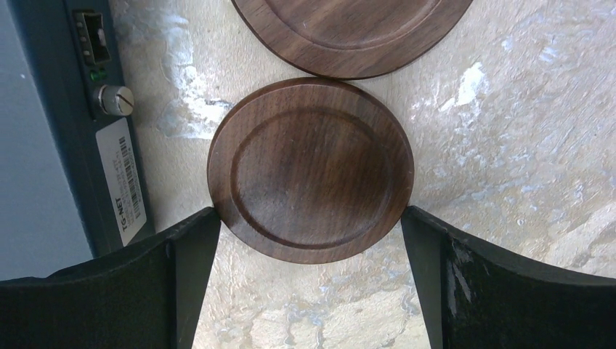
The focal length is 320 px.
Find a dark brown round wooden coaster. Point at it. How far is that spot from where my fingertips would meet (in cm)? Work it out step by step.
Where the fingertips would meet: at (310, 212), depth ~ 15.0 cm
Dark brown round wooden coaster: at (311, 159), depth ~ 13.0 cm
Forward = object depth - fingertip depth = 13.0 - 15.0 = -2.0 cm
Right of the fingertips ~ 0.1 cm
Down from the fingertips ~ -2.3 cm
Straight-line distance = sqrt(forward**2 + right**2 + down**2) = sqrt((-2.0)**2 + 0.1**2 + (-2.3)**2) = 3.0 cm
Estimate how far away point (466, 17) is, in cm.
11.3
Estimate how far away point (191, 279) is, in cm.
11.5
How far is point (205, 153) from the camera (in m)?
0.138
